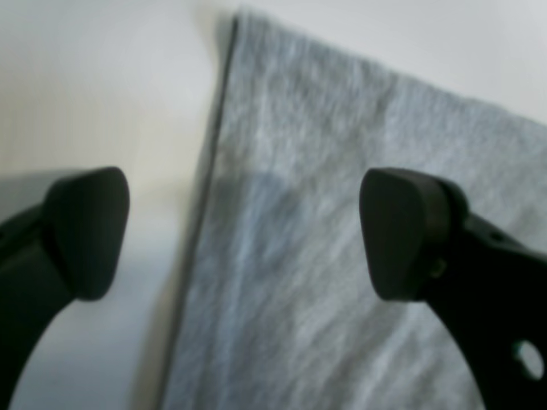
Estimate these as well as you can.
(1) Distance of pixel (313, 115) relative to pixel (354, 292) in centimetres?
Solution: about 8.5 cm
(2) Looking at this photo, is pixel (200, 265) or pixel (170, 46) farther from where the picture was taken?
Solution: pixel (170, 46)
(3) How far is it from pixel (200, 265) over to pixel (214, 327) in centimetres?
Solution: about 2.4 cm
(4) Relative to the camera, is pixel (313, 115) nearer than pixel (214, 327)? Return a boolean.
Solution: false
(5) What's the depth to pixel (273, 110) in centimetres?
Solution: about 14.7 cm
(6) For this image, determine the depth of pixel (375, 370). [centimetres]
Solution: about 13.1 cm
